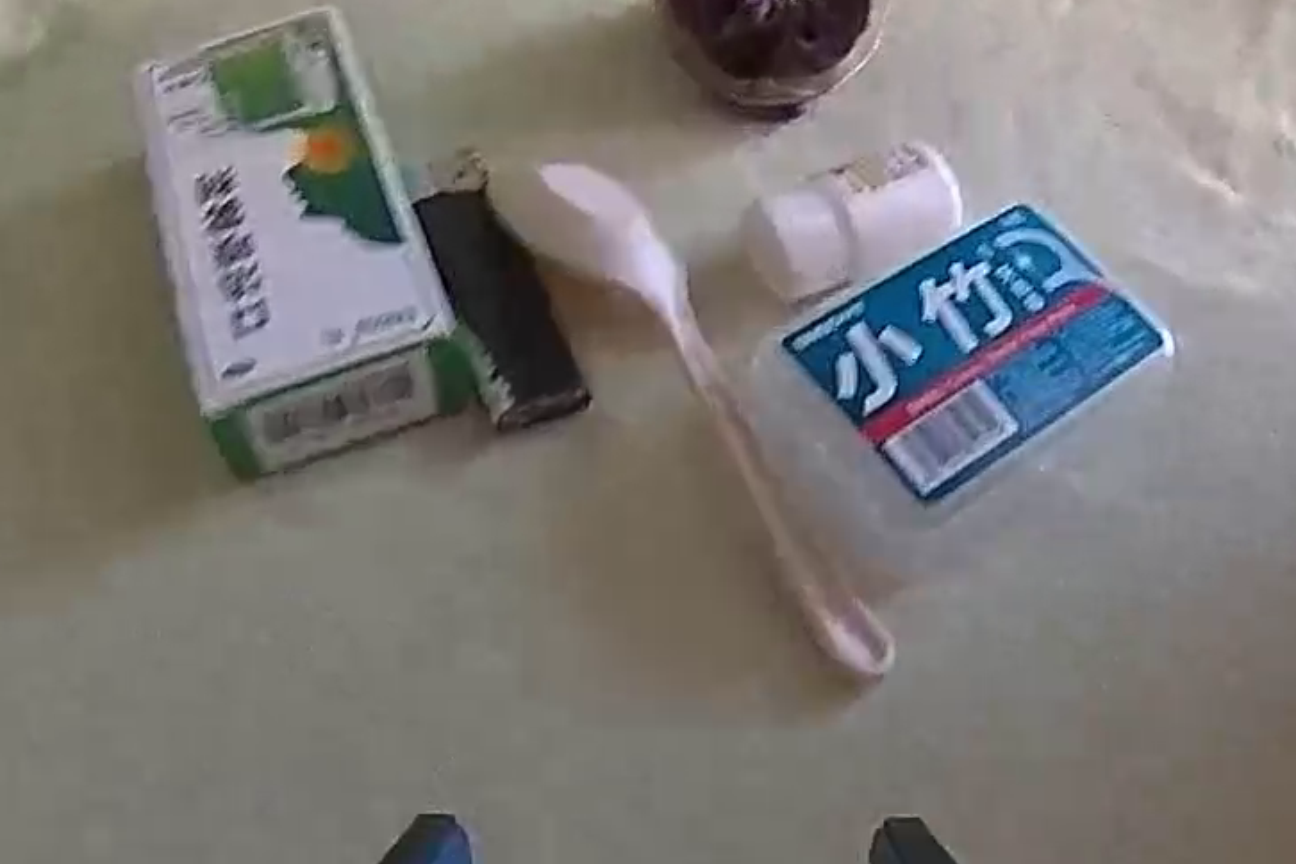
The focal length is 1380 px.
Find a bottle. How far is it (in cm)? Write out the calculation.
Location: (855, 220)
Edge pixels: (748, 262), (957, 185)
Apparent size = sqrt((957 - 748)^2 + (262 - 185)^2) = 223 px
True size ≈ 5.1 cm
Depth = focal length * true size / apparent size = 1380 * 5.1 / 223 = 31.6 cm
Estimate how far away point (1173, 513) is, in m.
0.291
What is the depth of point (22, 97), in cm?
34.2
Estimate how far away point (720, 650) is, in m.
0.274
